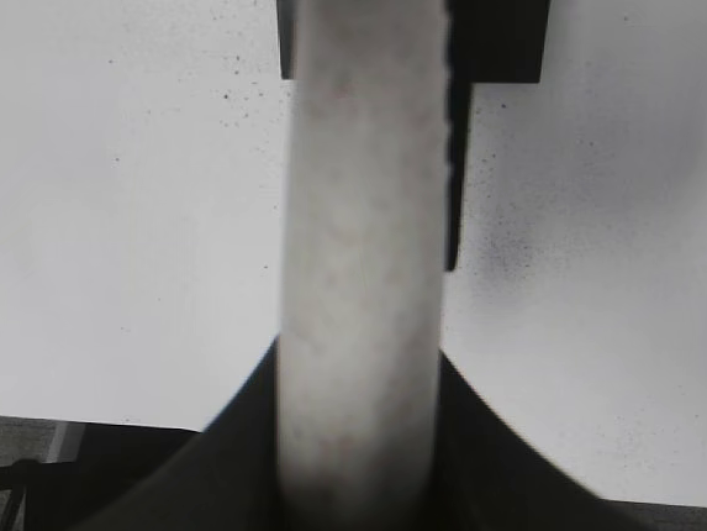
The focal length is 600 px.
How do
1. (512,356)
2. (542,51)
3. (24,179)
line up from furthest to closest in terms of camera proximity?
(512,356), (24,179), (542,51)

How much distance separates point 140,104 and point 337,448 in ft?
0.509

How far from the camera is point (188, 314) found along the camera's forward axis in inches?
9.56

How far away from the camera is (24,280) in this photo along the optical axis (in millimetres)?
242

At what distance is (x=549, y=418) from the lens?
25.4 cm

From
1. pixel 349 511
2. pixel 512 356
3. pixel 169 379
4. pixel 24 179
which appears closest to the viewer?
pixel 349 511

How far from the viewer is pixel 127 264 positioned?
0.233 meters

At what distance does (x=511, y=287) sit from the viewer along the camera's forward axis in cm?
22.1

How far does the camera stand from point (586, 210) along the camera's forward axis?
20.2cm

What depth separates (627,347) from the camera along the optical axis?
23.1 cm

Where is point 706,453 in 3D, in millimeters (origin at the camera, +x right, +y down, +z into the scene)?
(148, 79, 256)

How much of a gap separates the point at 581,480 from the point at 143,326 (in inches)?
7.92

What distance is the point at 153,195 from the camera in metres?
0.215

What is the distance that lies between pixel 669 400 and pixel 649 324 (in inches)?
1.60

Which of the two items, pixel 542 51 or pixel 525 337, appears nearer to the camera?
pixel 542 51

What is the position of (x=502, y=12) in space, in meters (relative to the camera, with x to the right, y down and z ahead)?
(0.042, -0.071, 0.170)

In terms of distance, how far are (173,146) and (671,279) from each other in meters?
0.178

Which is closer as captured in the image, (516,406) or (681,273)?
(681,273)

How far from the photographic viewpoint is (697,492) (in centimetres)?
26.8

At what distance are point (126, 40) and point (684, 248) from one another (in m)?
0.194

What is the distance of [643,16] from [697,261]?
8.7 centimetres

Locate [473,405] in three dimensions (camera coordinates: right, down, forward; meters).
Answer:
(0.018, 0.021, 0.092)

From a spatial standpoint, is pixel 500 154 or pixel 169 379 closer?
pixel 500 154
